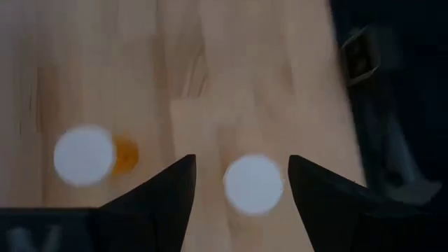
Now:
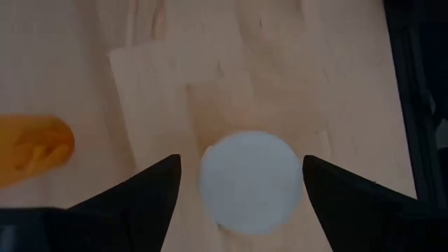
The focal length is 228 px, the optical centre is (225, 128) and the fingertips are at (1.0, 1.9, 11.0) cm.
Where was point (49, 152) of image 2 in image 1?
[126, 160]
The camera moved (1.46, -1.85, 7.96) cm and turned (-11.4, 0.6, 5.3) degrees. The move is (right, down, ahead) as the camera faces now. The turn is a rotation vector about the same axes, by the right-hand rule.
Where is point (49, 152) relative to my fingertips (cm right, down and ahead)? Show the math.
Match in image 1: (126, 160)
Lens distortion: small
Without the rotation = (126, 160) rotated by (11.4, -0.6, -5.3) degrees = (126, 124)
Shift in x = 126 - 49 = 77 px
Pixels from centre = 126 - 225 = -99 px
Depth = (focal length × move right - pixels from centre × move ahead) / shift = (228 × 1.46 - (-99) × 7.96) / 77 = (332.88 - (-788.04)) / 77 = 1120.92 / 77 = 14.6 cm
Right of the camera ≈ -11.5 cm
Down from the camera ≈ 1.6 cm
From the fingertips = (right, down, depth) - fingertips = (-11.5, 1.6, 14.6) - (1.0, 1.9, 11.0) = (-12.5, -0.3, 3.6) cm
Between the fingers? no
